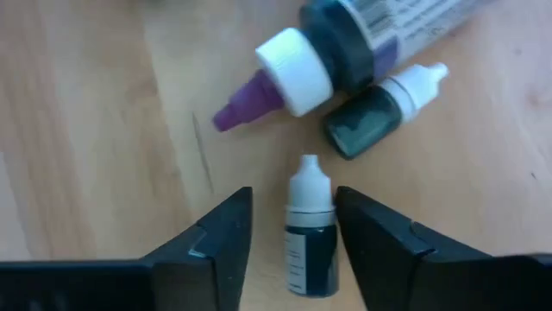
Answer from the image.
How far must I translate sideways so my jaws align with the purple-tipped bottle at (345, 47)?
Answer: right 1cm
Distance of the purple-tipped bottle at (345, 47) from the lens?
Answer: 8cm
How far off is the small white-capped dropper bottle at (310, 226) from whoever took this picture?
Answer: 9cm
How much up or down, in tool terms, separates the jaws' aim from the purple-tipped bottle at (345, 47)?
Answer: up 6cm
